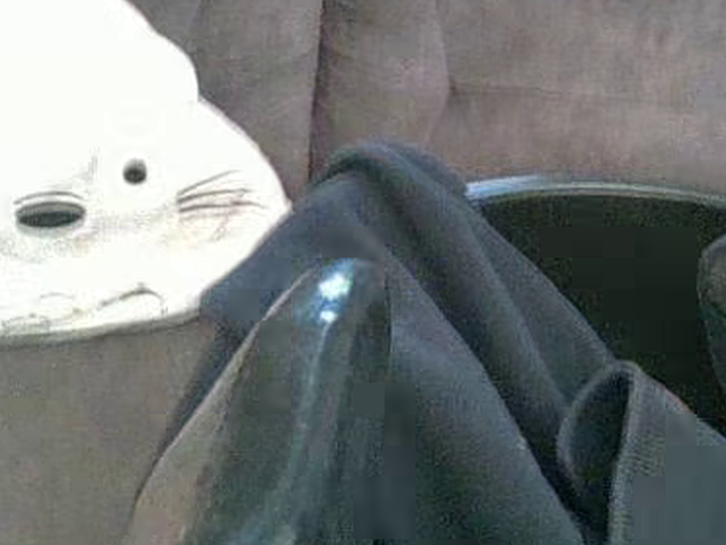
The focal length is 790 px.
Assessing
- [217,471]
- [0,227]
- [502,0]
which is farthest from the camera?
[502,0]

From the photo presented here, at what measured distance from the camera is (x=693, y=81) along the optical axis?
2.940ft

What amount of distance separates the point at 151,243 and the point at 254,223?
90 millimetres

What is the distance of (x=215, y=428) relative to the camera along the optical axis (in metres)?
0.065

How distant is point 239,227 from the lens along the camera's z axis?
2.237 ft

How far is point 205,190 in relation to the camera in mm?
657

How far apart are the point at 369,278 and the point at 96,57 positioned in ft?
1.929

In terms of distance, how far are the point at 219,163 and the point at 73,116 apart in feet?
0.396

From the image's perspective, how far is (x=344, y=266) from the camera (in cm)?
9.2

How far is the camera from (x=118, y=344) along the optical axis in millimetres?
665

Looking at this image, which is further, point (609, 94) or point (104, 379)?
point (609, 94)

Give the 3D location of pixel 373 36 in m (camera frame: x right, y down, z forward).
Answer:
(0.012, -0.268, 0.889)

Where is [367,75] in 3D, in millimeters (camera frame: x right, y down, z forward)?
(5, -225, 894)

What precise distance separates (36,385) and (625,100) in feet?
2.233

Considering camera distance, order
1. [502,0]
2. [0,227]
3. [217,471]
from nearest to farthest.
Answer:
[217,471]
[0,227]
[502,0]

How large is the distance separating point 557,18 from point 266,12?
32.8cm

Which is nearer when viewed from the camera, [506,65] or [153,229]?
[153,229]

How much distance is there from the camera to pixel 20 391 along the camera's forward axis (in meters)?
0.620

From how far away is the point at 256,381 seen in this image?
6.9 cm

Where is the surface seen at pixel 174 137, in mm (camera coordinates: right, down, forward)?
(-149, -107, 631)

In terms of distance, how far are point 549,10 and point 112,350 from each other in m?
0.594

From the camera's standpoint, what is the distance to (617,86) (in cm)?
89.3

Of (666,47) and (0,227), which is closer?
(0,227)
